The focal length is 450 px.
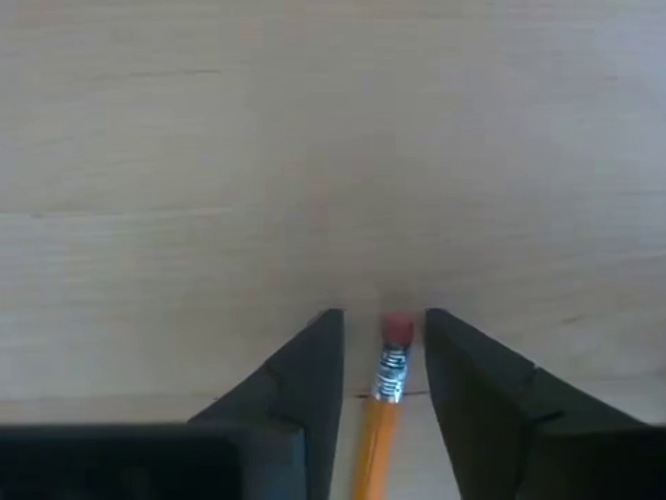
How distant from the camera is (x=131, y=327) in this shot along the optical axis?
0.108 metres

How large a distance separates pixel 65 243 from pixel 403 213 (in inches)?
3.07

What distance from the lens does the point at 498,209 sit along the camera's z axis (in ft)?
0.329

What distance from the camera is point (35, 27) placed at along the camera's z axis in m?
0.099

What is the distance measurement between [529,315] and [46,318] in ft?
0.374

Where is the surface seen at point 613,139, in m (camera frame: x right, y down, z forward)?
(0.063, -0.025, 0.097)

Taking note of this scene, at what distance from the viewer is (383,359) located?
104 mm

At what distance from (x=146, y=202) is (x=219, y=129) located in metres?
0.024

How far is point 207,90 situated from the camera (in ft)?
0.326

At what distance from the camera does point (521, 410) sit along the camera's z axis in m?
0.059

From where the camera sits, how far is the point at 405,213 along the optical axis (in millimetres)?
101

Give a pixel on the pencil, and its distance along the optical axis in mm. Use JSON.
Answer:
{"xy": [385, 403], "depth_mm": 105}

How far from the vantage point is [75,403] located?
0.364ft

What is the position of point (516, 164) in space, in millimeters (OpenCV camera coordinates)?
(41, -19, 99)
